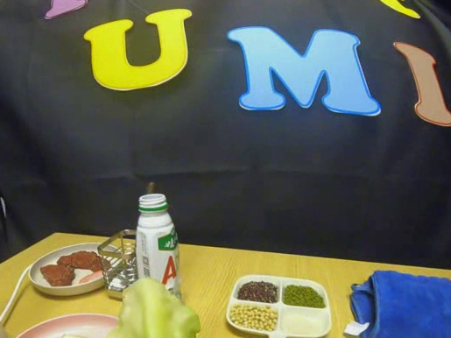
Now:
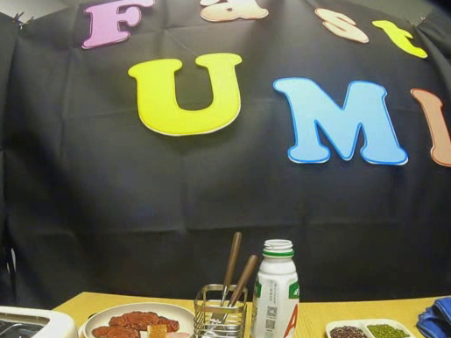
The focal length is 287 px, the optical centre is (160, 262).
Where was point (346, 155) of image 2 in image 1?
[304, 102]
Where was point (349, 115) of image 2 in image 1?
[311, 62]
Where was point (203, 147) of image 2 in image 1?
[153, 99]
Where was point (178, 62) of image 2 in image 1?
[129, 22]
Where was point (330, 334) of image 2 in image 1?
[239, 287]
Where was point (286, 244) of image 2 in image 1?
[159, 199]
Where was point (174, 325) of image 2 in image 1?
[106, 264]
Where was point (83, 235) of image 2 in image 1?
[53, 185]
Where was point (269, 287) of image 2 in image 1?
[141, 239]
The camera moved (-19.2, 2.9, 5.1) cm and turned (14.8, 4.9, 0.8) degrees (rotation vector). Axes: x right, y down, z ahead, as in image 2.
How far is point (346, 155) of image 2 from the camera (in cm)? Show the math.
Same point in image 1: (304, 102)
Lens distortion: too large to triangulate
Estimated depth ≈ 57.0 cm
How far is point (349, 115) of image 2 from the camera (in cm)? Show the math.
Same point in image 1: (311, 62)
Lens distortion: too large to triangulate
Estimated depth ≈ 53.4 cm
